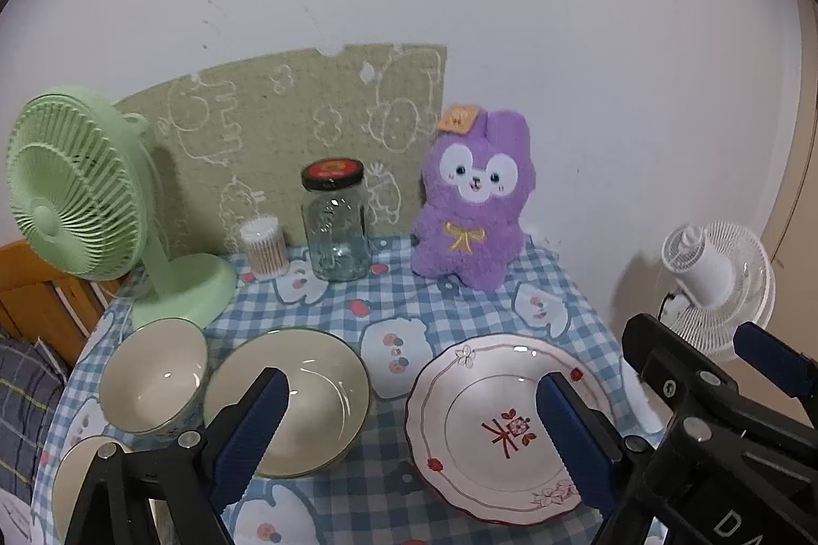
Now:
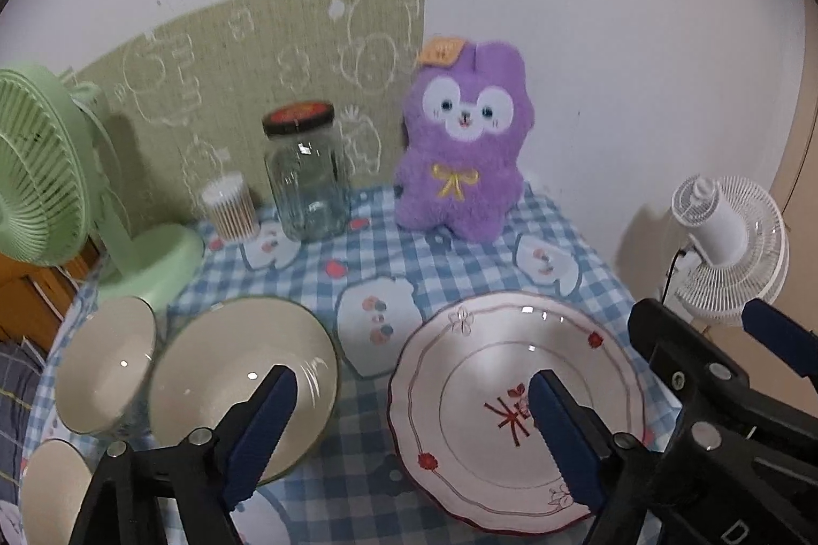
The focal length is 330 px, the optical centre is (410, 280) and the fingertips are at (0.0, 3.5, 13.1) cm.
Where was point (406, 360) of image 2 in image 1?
[420, 386]
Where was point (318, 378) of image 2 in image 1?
[350, 398]
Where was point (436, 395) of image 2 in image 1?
[443, 415]
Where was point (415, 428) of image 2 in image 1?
[426, 439]
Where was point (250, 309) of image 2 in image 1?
[294, 338]
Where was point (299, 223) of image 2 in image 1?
[330, 266]
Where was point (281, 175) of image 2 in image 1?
[316, 224]
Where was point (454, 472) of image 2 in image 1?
[455, 475]
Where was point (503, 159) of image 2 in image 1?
[507, 219]
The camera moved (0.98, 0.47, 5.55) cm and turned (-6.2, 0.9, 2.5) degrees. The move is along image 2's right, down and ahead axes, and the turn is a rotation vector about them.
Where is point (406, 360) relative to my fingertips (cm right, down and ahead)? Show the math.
In image 1: (420, 386)
Lens distortion: too large to triangulate
Depth ≈ 21.3 cm
Right of the camera = (x − centre x) × depth / focal length = (406 − 410) × 21.3 / 330 = -0.3 cm
Down from the camera = (y − centre y) × depth / focal length = (360 − 280) × 21.3 / 330 = 5.2 cm
Offset = (right, down, depth) − fingertips = (-0.3, 5.2, 21.3) − (0.0, 3.5, 13.1) = (-0.3, 1.7, 8.2) cm
Between the fingers? no
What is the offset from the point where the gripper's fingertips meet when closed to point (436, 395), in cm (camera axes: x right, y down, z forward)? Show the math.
In image 1: (443, 415)
Lens distortion: too large to triangulate
Depth ≈ 21.5 cm
Right of the camera ≈ 1.8 cm
Down from the camera ≈ 7.9 cm
Offset = (right, down, depth) − fingertips = (1.8, 7.9, 21.5) − (0.0, 3.5, 13.1) = (1.8, 4.4, 8.4) cm
Between the fingers? no
